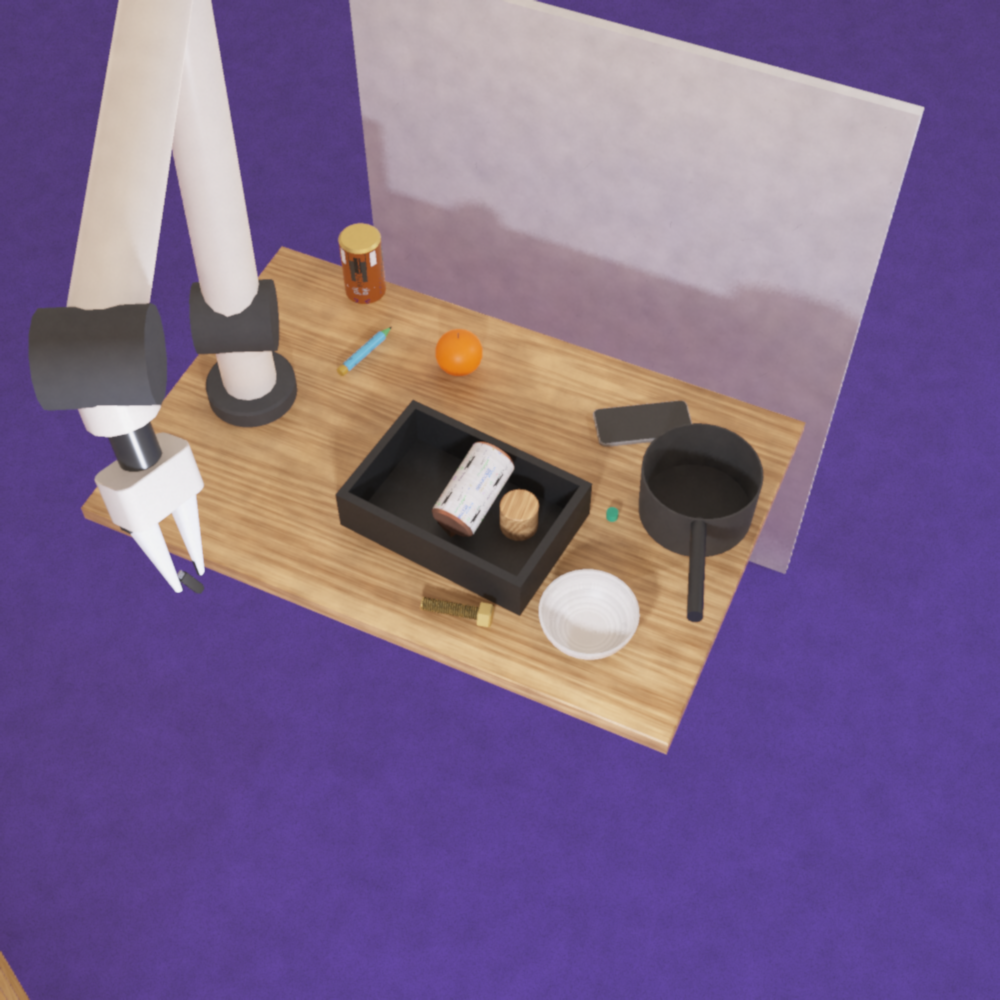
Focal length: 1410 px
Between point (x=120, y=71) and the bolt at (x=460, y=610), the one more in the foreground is point (x=120, y=71).
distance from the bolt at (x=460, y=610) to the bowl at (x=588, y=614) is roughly 0.2 meters
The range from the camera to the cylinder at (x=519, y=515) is 2.0 meters.
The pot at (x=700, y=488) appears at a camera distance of 2.1 meters.
